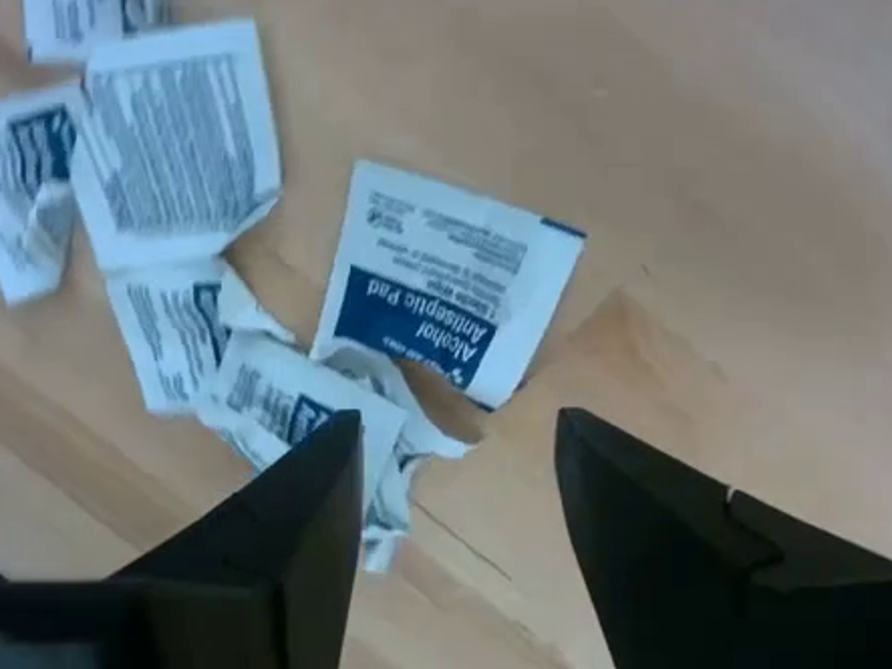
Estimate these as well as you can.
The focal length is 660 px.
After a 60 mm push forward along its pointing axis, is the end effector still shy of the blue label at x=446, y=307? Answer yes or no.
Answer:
No.
